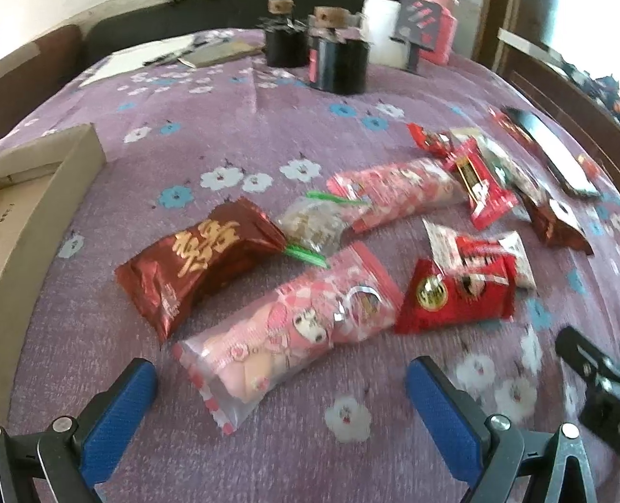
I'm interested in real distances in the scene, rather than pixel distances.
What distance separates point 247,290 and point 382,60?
383 mm

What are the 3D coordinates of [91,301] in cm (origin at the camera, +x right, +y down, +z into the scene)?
(-10.7, 2.3, 11.6)

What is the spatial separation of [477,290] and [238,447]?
117 mm

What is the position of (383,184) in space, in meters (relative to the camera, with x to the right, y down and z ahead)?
(0.040, -0.037, 0.155)

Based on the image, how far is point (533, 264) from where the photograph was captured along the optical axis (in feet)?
0.50

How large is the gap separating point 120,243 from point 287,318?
0.349 ft

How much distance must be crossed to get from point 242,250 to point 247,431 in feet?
0.23

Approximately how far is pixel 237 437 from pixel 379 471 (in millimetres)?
55

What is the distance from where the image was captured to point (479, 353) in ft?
0.38

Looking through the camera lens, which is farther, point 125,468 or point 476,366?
point 476,366

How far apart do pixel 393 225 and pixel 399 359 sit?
2.93 inches

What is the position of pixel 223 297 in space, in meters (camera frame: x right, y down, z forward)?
(-0.038, 0.020, 0.124)

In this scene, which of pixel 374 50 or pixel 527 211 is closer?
pixel 527 211

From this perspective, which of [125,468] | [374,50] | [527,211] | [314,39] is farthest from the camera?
[374,50]

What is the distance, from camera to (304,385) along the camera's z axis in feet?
0.34

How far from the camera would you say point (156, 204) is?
0.16 m

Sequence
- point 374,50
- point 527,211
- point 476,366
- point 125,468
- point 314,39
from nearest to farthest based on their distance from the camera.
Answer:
point 125,468 < point 476,366 < point 527,211 < point 314,39 < point 374,50

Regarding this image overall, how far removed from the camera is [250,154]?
0.624ft

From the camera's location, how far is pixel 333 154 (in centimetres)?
19.5

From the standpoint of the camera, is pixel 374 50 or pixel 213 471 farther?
pixel 374 50

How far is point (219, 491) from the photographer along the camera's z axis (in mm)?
75

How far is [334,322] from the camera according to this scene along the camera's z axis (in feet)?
0.34

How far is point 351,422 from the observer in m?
0.10
